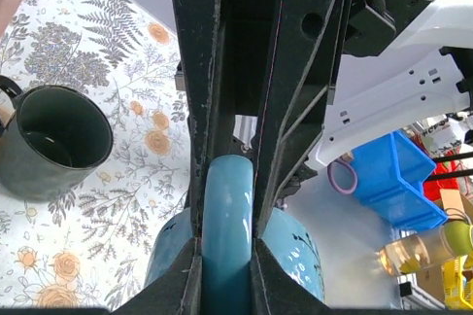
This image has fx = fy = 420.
> distance camera the black mug near x=54, y=135
Use millimetres.
About 452mm
> Width across the black mug near x=54, y=135, please. Use millimetres.
About 98mm
